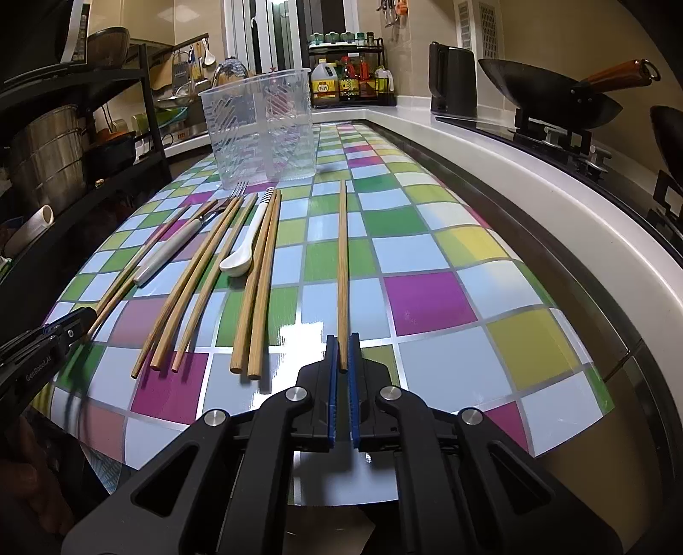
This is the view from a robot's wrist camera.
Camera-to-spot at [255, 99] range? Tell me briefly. The spot at [255, 99] sits about 26.8 cm away.
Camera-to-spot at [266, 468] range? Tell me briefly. The spot at [266, 468] sits about 4.9 cm away.
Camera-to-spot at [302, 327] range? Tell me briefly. The spot at [302, 327] sits about 14.1 cm away.
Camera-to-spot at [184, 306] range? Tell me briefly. The spot at [184, 306] sits about 15.3 cm away.
